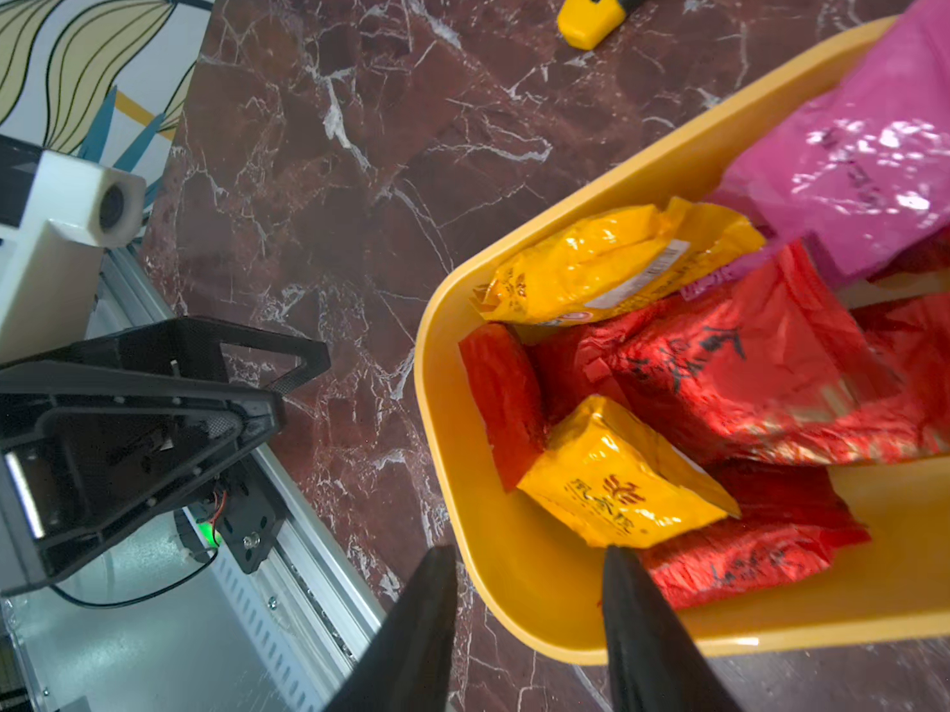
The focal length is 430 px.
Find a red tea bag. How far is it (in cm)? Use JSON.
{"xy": [505, 389], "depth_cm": 16.7}
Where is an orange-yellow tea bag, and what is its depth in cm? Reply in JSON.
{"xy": [612, 478], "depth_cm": 16.0}
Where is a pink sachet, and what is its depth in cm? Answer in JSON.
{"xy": [937, 127], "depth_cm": 11.5}
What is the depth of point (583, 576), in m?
0.21
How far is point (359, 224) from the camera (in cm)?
32.7
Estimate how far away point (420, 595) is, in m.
0.08
